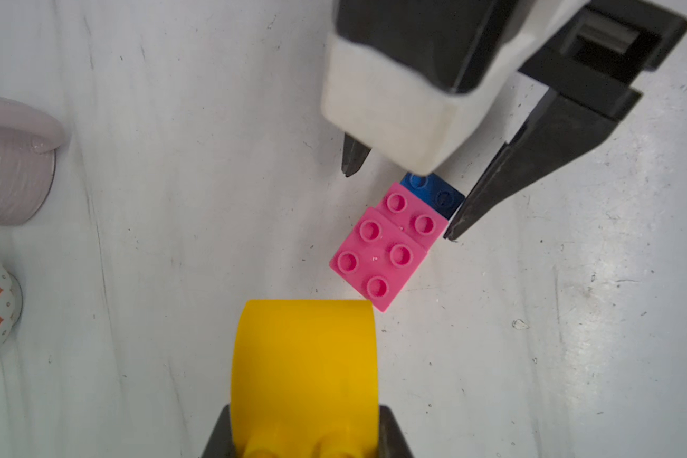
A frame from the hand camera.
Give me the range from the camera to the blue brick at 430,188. 0.179 m.
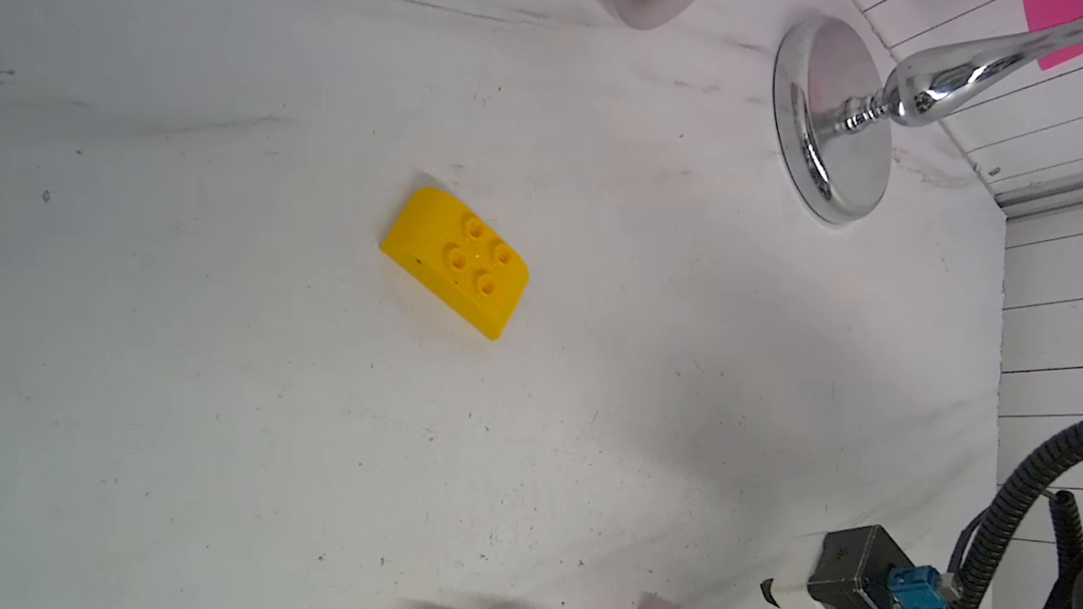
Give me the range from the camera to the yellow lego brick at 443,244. 0.270 m.
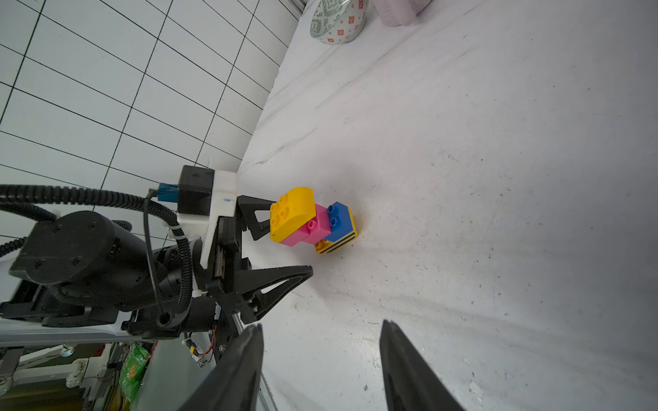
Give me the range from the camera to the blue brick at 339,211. 0.266 m.
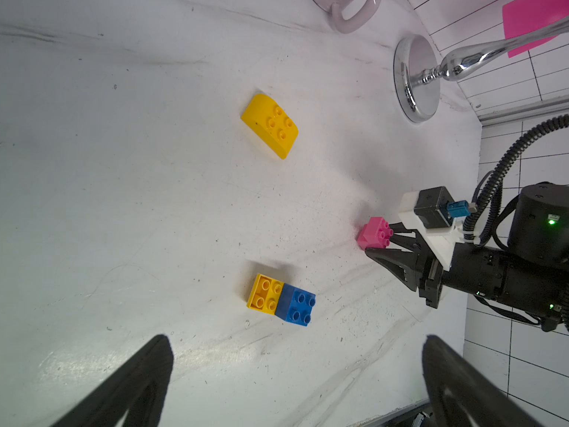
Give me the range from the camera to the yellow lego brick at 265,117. 0.258 m.
